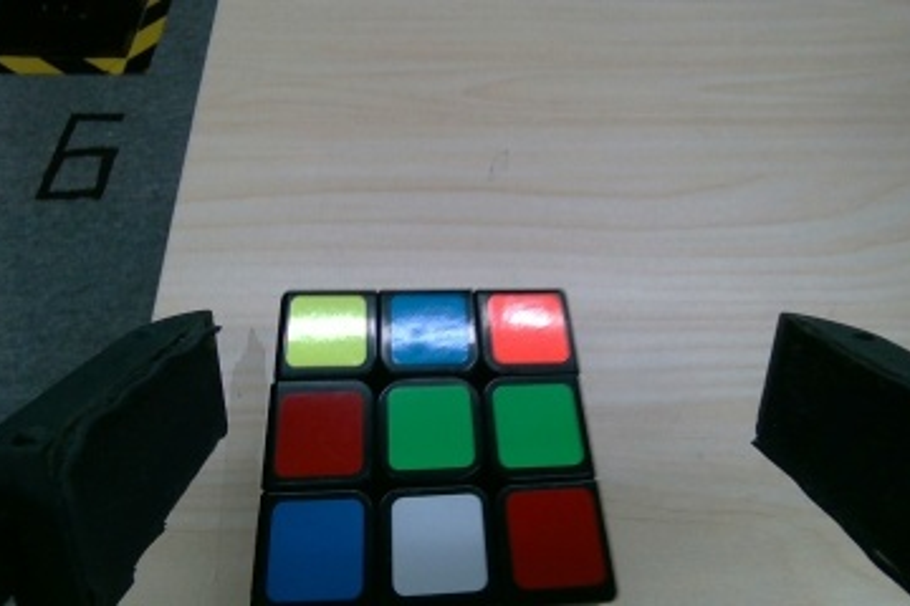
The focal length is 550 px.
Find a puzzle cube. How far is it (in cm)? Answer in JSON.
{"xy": [433, 448], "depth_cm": 9.3}
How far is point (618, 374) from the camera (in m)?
0.164
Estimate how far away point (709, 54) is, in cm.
24.0
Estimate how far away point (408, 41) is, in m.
0.233
